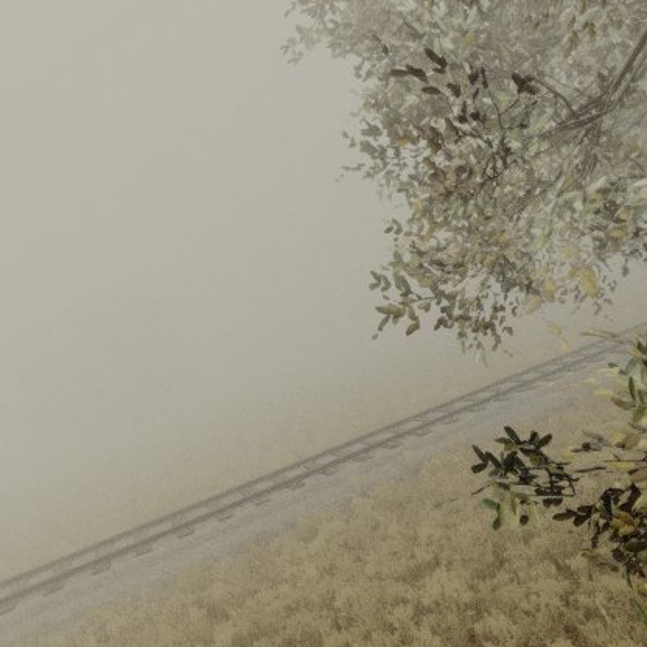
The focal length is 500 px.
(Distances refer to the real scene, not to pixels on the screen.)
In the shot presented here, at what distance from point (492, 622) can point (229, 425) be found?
3040 centimetres

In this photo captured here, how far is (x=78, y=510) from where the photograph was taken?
73.7 ft

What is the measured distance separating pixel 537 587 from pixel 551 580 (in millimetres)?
203

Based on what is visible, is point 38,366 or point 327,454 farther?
point 38,366

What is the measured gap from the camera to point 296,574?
396 inches

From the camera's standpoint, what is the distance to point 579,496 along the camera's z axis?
995 cm

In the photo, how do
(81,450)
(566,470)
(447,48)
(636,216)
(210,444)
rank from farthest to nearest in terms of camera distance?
(81,450) > (210,444) > (566,470) > (636,216) > (447,48)

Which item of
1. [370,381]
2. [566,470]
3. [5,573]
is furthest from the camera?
[370,381]

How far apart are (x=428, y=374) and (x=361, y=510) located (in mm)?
19585

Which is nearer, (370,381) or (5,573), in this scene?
(5,573)

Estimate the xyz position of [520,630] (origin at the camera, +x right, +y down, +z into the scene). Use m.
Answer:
(2.36, 3.77, 7.02)

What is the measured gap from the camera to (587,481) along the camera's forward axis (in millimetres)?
9837

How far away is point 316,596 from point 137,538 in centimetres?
729

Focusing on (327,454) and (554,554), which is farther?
(327,454)

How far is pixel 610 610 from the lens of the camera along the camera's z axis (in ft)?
23.5

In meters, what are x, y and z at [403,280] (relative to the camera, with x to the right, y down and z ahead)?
(0.88, -0.52, 5.89)

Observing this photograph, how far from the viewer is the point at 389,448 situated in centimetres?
1561

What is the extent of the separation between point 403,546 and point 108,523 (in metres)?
12.6

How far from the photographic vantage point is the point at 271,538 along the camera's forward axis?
12.1 metres

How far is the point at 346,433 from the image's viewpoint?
67.3 feet
